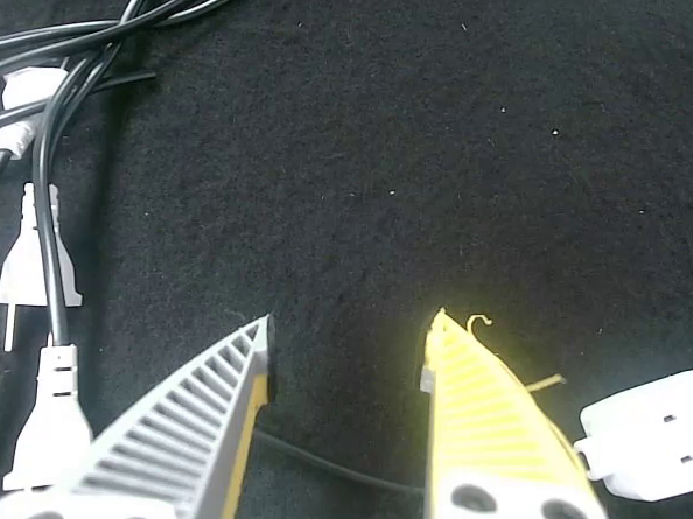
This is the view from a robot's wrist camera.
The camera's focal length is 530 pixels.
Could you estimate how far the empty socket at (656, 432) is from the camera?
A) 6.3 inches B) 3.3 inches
A) 6.3 inches
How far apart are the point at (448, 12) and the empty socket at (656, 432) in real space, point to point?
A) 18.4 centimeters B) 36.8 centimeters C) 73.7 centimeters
A) 18.4 centimeters
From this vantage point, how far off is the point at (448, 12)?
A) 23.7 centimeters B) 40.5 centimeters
A) 23.7 centimeters
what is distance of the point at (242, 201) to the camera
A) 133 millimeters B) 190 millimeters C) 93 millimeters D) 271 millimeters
B) 190 millimeters
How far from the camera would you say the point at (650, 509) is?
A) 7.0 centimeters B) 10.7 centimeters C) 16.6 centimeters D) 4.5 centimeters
C) 16.6 centimeters
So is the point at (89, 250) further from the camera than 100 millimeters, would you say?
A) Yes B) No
A) Yes
